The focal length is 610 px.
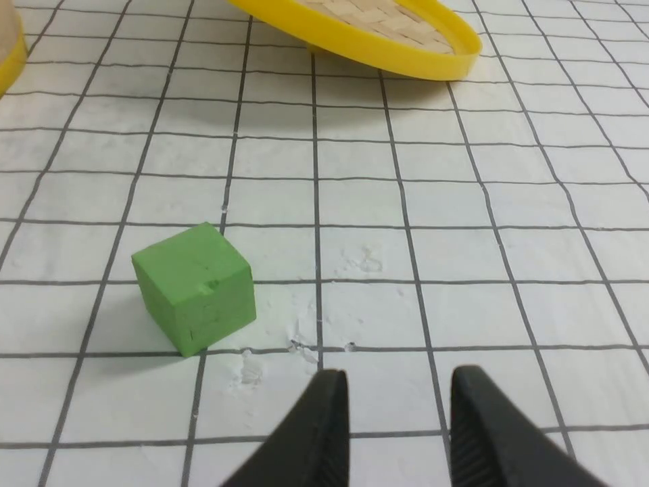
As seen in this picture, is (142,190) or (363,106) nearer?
(142,190)

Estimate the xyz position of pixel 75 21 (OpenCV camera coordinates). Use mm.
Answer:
(-183, -164, 475)

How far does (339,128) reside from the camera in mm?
382

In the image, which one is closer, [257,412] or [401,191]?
[257,412]

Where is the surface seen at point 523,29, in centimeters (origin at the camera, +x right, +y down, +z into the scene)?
(16.3, -17.6, 49.7)

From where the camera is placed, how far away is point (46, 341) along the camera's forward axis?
261mm

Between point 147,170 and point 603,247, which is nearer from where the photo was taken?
point 603,247

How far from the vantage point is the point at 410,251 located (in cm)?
30.3

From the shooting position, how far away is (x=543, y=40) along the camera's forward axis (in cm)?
48.4

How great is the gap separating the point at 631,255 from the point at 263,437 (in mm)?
205

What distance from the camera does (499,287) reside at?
0.940ft

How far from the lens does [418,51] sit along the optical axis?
35.9cm

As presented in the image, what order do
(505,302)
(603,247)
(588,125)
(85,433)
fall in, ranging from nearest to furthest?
(85,433), (505,302), (603,247), (588,125)

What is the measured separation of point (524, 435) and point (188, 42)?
428 millimetres

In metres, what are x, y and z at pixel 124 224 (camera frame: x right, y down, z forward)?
(-0.098, -0.009, 0.314)

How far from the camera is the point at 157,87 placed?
409 millimetres

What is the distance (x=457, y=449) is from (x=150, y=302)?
0.590 feet

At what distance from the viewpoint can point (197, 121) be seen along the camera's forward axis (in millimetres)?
382

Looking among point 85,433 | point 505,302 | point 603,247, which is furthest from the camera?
point 603,247

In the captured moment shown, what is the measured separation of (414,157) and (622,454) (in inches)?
7.84

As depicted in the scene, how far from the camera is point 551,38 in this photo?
48.7cm

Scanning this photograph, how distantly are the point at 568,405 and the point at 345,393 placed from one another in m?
0.169
